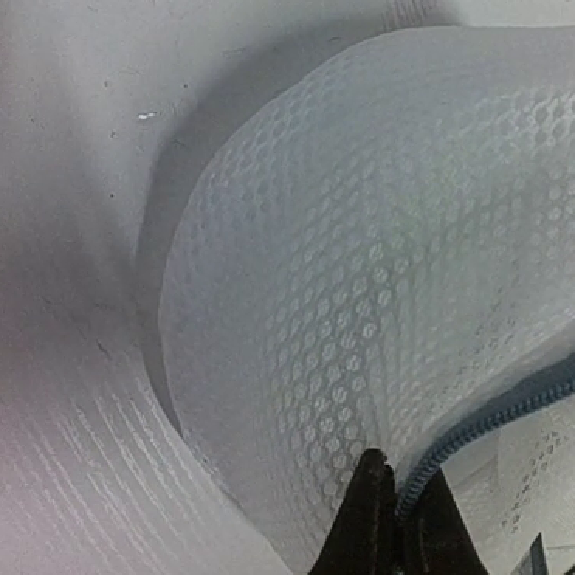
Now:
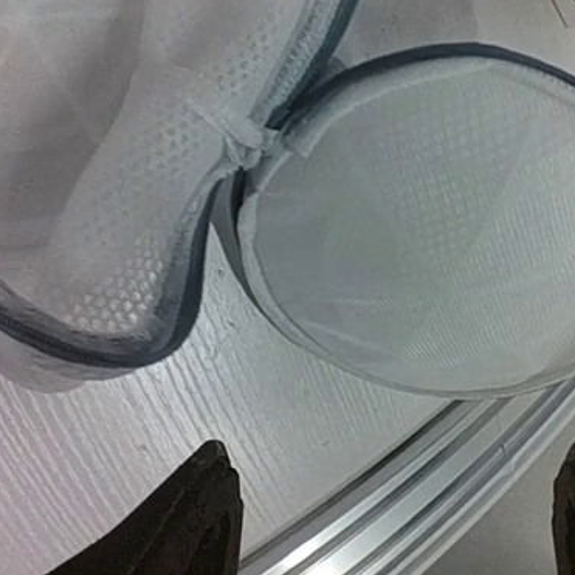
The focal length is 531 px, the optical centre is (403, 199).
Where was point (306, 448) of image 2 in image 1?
out of view
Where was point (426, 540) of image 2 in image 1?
out of view
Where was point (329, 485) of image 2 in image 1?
out of view
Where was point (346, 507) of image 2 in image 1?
out of view
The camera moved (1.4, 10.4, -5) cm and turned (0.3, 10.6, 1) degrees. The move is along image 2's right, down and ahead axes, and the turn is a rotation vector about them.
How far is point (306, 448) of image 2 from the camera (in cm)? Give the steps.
Same point in image 1: out of view, so can't triangulate
Depth ≈ 23.2 cm
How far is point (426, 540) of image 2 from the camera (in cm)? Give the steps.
Same point in image 1: out of view, so can't triangulate
Depth ≈ 27.6 cm
